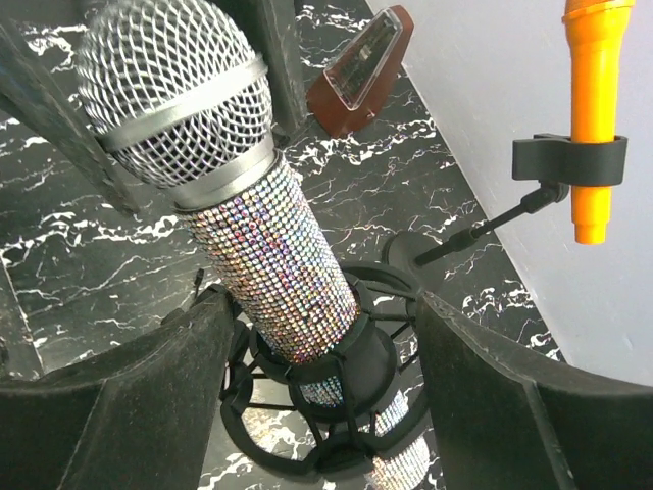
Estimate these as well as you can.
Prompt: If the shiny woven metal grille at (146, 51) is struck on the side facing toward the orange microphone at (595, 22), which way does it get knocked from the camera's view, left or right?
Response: Left.

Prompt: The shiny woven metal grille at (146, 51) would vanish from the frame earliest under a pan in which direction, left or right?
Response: Right.

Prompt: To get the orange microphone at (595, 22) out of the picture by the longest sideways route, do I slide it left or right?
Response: Left.

